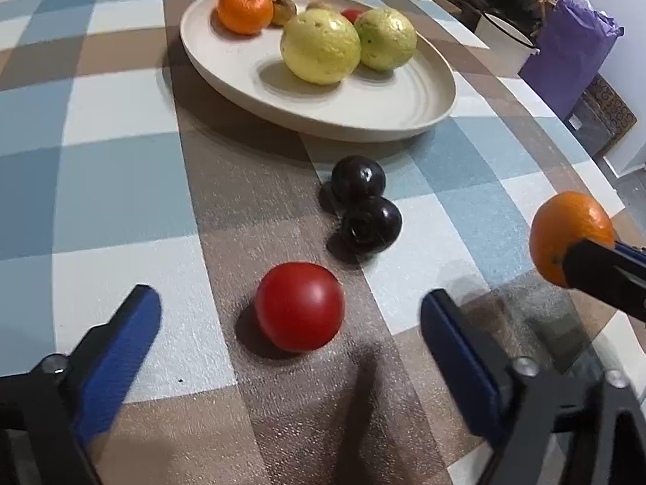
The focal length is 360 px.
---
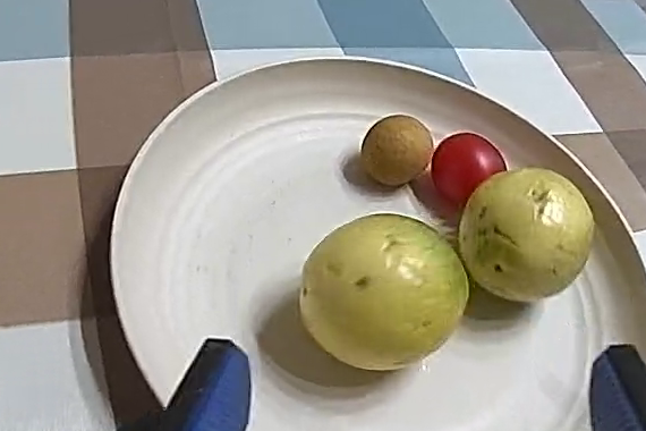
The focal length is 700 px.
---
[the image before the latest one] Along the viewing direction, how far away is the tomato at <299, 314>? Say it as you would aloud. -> one hundred eighteen millimetres
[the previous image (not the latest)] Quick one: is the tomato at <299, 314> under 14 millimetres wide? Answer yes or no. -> no
